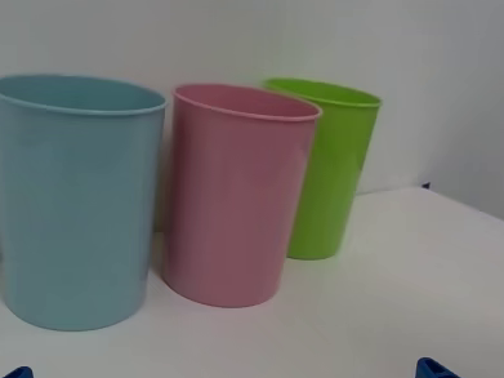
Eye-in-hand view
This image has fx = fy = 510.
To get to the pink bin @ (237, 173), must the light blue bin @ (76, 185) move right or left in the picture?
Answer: right
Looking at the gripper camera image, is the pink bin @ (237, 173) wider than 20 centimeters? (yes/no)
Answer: no
